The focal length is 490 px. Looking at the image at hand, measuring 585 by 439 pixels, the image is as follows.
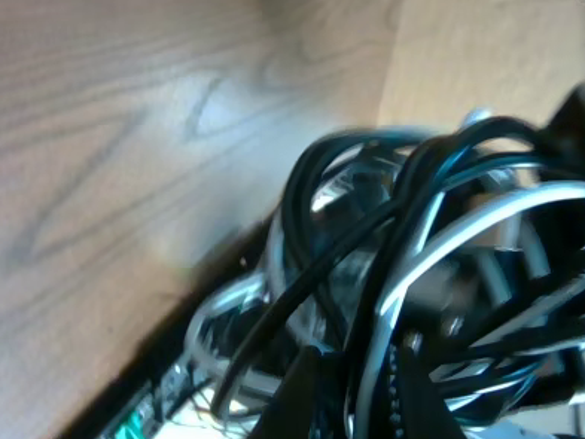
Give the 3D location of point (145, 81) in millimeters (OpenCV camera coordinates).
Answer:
(-85, -82, 296)

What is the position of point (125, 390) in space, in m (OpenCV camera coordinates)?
(-0.125, 0.130, 0.393)

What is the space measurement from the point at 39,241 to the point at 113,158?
0.061 metres

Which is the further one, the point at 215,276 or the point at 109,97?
the point at 215,276

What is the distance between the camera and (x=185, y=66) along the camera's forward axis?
325mm

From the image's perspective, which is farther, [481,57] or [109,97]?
[481,57]

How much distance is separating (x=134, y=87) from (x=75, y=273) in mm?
114

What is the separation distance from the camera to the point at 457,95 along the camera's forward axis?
0.822 meters

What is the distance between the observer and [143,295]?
38.1 cm

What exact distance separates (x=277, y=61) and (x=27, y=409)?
32.0cm

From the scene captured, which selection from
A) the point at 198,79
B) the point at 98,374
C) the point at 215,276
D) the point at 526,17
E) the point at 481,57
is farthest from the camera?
the point at 481,57

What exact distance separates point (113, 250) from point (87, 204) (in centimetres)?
4.8

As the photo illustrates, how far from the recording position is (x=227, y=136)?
1.339 feet

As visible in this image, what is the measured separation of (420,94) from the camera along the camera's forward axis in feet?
2.781

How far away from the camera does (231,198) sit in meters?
0.459

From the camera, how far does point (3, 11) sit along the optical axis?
0.206 m

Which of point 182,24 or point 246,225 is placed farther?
point 246,225

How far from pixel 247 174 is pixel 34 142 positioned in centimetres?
24.0

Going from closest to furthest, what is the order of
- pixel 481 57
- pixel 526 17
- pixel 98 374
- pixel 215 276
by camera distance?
pixel 98 374 < pixel 215 276 < pixel 526 17 < pixel 481 57

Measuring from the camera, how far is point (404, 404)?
69mm

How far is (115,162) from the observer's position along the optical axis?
0.983 ft

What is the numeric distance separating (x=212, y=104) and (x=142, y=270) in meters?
0.131

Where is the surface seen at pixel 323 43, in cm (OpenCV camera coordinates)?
(3.5, -19.3, 52.6)
